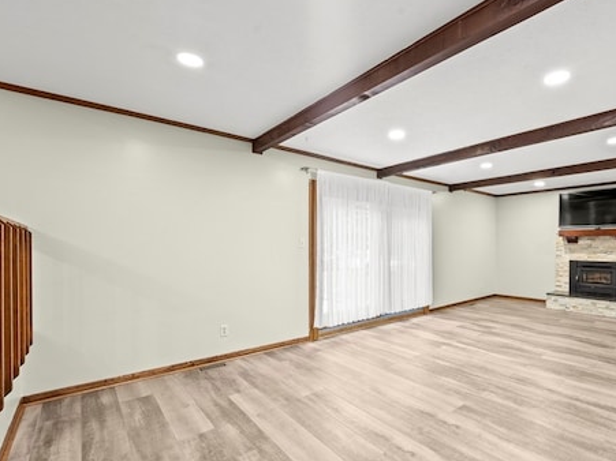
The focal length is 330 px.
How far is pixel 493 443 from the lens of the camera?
1.87 m

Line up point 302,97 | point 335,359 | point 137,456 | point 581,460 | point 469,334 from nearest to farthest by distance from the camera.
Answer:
1. point 581,460
2. point 137,456
3. point 302,97
4. point 335,359
5. point 469,334

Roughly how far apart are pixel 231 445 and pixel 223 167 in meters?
2.72

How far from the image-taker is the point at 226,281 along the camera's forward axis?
3.80 m

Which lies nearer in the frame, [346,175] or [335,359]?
[335,359]

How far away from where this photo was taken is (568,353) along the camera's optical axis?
10.8 feet

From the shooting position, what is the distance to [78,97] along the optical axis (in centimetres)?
317

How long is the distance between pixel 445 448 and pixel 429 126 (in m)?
2.85

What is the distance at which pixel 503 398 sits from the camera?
2.41 metres

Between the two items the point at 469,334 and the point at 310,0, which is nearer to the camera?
the point at 310,0

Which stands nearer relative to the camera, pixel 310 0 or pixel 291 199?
pixel 310 0

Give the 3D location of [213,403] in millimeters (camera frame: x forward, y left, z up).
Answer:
(2753, 733, -1419)

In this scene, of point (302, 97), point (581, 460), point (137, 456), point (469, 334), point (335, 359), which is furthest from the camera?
point (469, 334)

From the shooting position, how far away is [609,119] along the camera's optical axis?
270 cm

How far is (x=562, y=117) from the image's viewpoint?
2.91 m

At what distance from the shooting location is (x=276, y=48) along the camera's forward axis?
86.4 inches

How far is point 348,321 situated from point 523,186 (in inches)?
183

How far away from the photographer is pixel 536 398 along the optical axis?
93.1 inches

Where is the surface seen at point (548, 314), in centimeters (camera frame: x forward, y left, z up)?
(529, -437, -153)

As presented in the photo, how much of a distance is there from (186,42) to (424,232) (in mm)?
4493

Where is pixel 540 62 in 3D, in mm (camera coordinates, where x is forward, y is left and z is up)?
(2051, -1554, 1116)

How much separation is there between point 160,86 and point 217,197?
1.23 metres

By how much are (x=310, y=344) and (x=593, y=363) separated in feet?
10.5
